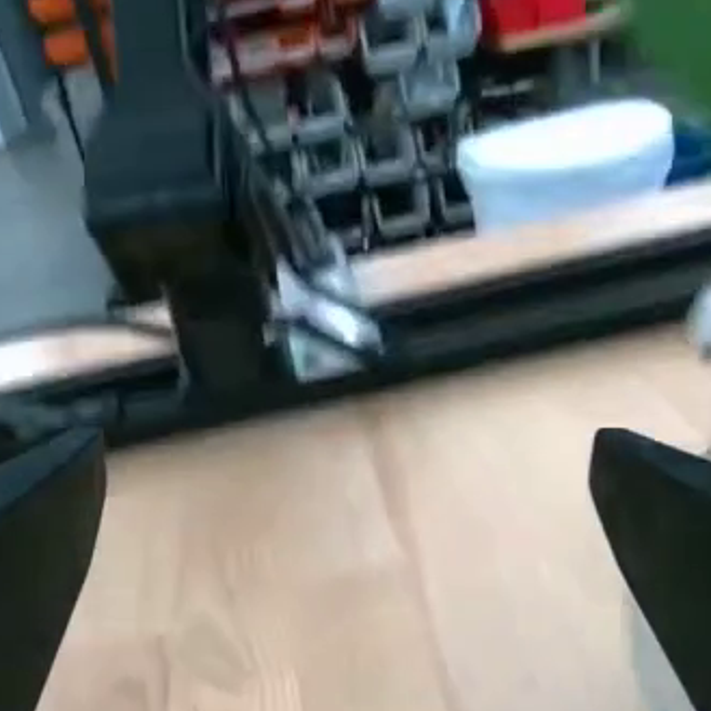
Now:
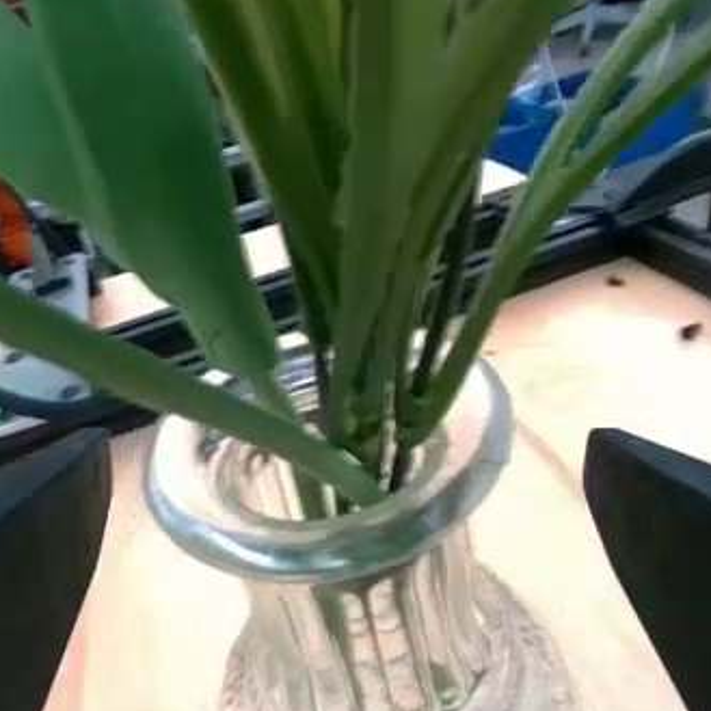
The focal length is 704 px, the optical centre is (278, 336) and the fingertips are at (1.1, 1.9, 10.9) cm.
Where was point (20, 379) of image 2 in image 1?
[327, 335]
